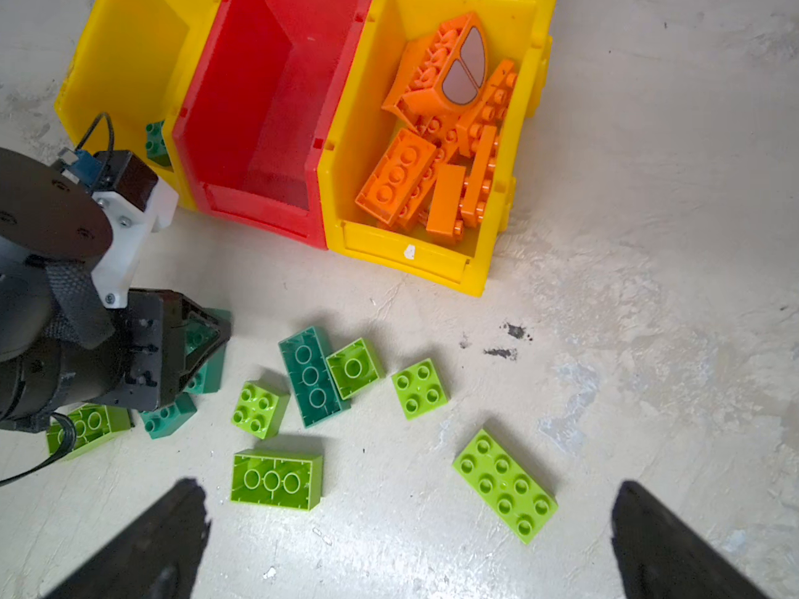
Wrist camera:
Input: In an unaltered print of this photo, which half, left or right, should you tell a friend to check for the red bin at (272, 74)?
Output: left
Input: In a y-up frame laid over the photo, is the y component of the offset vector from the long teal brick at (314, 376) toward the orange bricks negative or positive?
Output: positive
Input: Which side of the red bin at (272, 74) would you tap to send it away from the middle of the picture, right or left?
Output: right
